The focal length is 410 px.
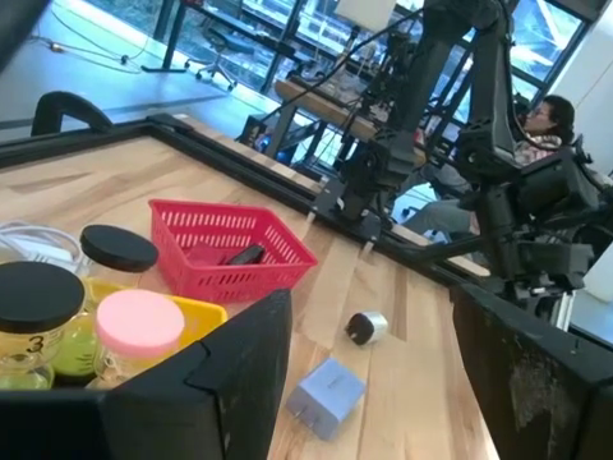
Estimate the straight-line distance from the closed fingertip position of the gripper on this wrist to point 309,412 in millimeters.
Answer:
254

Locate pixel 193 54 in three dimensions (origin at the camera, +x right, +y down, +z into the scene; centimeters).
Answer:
(-119.6, -187.3, 452.1)

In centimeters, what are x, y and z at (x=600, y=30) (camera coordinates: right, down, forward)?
(233.3, -158.8, 308.2)

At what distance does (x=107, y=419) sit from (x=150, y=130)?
29.27 inches

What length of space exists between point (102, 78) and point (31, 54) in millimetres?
492

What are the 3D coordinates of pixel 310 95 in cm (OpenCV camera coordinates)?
(2.5, -63.7, 196.8)

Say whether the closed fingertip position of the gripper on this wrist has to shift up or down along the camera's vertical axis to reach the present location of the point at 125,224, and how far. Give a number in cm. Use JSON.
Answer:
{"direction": "up", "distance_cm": 2.6}

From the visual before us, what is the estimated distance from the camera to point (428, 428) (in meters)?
0.382

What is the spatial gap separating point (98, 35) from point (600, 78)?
4.809 meters

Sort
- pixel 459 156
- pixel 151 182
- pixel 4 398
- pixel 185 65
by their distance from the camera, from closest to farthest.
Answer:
pixel 4 398, pixel 459 156, pixel 151 182, pixel 185 65

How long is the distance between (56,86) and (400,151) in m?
3.209

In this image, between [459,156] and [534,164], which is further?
[459,156]

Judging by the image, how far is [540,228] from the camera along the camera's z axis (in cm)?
45.7

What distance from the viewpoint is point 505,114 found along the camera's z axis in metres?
0.509

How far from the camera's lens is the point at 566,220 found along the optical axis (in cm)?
43.9

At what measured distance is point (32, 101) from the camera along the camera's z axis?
269.3 cm

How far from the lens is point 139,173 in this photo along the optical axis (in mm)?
591

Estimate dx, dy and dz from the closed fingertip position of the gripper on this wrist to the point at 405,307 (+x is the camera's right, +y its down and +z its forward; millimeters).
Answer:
(120, 88, 460)

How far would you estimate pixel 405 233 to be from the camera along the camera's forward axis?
2.698 ft

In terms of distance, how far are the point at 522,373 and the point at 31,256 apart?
1.150 ft

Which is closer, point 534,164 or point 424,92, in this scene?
point 534,164

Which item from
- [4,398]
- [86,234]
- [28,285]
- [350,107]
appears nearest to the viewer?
[4,398]

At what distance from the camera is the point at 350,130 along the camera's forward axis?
193.2 centimetres

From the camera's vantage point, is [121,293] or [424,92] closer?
[121,293]

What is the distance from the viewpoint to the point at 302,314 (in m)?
0.458

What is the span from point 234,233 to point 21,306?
0.301 meters

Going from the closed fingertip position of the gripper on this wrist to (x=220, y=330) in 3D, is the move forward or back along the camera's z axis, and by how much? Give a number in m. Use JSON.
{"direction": "back", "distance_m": 0.028}
